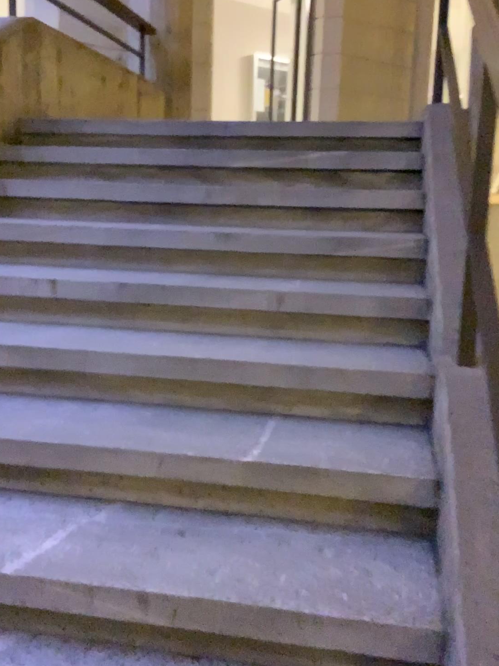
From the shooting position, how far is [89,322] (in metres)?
2.29

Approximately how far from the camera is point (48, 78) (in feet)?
12.9

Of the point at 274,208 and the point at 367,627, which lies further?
the point at 274,208

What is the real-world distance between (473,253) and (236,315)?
3.00 ft

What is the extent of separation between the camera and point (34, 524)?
161 centimetres

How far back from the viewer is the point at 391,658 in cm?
137

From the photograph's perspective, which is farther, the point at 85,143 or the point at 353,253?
the point at 85,143

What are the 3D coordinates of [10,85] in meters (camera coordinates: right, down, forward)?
(-1.17, -1.21, 3.55)

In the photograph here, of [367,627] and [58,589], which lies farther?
[58,589]

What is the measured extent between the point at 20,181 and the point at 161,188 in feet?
1.95

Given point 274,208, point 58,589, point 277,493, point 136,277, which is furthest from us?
point 274,208

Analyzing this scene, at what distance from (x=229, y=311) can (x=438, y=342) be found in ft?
2.36

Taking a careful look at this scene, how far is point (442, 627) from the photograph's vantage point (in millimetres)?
1309

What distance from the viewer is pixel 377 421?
75.3 inches

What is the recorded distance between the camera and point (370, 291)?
227 centimetres

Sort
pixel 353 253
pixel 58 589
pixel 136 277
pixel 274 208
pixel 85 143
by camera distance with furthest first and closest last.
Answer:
pixel 85 143 > pixel 274 208 > pixel 353 253 > pixel 136 277 > pixel 58 589

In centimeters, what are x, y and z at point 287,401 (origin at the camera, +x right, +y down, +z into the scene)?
(10, 18, 200)

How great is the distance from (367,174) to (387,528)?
1.67 metres

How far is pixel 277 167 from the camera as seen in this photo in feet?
9.96

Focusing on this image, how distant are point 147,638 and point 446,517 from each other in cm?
64

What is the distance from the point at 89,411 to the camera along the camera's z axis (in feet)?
6.33

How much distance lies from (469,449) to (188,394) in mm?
796

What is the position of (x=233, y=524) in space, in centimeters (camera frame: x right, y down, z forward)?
(-4, 43, 166)
